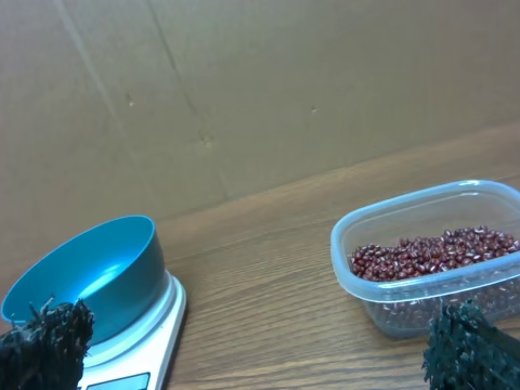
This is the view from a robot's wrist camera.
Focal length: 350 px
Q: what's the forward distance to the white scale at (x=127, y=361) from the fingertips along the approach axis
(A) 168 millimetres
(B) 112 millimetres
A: (A) 168 millimetres
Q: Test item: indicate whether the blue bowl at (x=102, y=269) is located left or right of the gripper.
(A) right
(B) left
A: (B) left
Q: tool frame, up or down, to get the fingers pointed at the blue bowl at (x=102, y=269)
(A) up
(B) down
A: (B) down
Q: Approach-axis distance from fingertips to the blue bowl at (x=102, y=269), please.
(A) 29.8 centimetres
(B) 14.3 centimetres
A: (A) 29.8 centimetres
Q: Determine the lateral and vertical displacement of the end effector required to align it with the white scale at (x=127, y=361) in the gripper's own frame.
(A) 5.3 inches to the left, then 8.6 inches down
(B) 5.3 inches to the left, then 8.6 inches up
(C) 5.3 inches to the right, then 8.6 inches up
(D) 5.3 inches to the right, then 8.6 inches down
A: (A) 5.3 inches to the left, then 8.6 inches down
